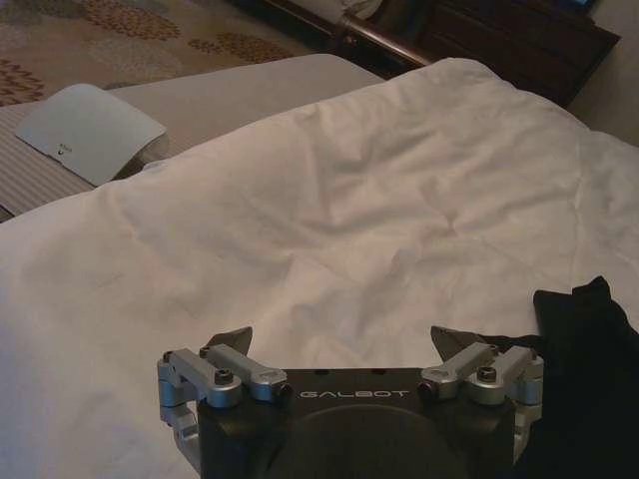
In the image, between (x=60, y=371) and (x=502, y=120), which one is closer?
(x=60, y=371)

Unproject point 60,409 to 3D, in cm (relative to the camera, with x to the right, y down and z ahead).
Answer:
(-13.5, 8.5, 20.2)

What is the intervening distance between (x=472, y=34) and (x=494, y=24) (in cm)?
13.9

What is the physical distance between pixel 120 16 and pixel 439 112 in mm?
2251

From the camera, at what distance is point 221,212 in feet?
1.174

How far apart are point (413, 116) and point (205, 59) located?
188.6 cm

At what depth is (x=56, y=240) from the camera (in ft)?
0.877

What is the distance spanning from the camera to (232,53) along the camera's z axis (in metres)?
2.424

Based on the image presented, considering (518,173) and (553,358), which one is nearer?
(553,358)

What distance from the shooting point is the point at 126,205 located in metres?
0.316

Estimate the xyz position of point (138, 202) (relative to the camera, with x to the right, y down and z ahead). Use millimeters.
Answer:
(-150, -35, 323)

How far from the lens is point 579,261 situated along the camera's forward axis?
0.554 m

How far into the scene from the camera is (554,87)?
2.533 meters

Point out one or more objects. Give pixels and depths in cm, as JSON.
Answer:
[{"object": "shirt sleeve", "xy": [589, 349], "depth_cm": 36.6}]

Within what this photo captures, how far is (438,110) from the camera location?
0.858 meters

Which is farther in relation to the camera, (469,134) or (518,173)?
(469,134)

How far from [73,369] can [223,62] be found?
238.5 centimetres

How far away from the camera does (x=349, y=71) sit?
147.7 cm
